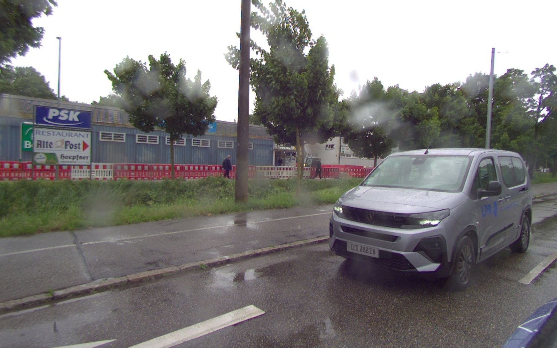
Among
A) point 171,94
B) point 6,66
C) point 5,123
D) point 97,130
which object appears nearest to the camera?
point 6,66

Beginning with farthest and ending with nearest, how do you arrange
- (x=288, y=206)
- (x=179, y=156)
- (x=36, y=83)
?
(x=36, y=83)
(x=179, y=156)
(x=288, y=206)

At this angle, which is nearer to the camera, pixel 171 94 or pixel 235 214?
pixel 235 214

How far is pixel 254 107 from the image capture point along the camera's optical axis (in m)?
23.1

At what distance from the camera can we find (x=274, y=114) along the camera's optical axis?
1167 centimetres

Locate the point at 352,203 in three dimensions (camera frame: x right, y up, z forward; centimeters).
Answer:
(100, -39, 448)

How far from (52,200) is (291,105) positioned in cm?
925

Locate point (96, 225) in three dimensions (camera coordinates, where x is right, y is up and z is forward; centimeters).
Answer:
(-390, -107, 689)

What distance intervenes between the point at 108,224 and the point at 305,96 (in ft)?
24.2

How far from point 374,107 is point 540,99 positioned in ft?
102

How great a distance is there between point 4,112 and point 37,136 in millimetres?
16166

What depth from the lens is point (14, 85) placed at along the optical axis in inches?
1847

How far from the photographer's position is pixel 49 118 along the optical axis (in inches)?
517

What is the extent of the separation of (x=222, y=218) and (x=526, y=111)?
40974 millimetres

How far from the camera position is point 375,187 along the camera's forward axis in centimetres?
478

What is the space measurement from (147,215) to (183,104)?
8.44 meters

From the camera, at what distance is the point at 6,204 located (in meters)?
10.7

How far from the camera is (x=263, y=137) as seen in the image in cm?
4199

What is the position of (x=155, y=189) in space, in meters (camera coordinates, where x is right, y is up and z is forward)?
(-5.64, -0.67, 14.73)

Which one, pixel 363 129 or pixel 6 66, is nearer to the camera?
pixel 6 66

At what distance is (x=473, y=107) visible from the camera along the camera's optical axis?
136 ft

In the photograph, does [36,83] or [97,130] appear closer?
[97,130]

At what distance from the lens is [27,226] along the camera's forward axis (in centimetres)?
631
